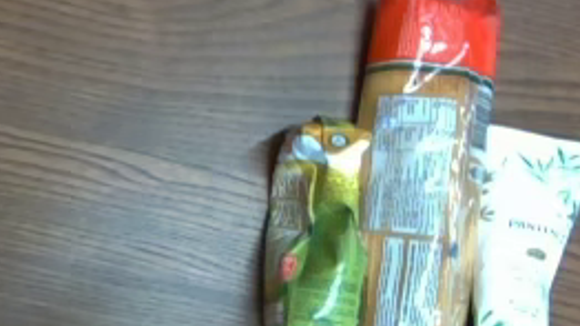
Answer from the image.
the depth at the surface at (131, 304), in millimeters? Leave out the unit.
415

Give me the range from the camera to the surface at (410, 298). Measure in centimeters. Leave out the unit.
42.0

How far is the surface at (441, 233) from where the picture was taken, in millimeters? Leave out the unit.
430

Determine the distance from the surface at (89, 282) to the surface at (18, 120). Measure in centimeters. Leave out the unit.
10.6

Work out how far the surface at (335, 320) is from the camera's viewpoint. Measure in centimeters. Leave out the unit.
38.8

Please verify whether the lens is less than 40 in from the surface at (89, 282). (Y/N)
Y

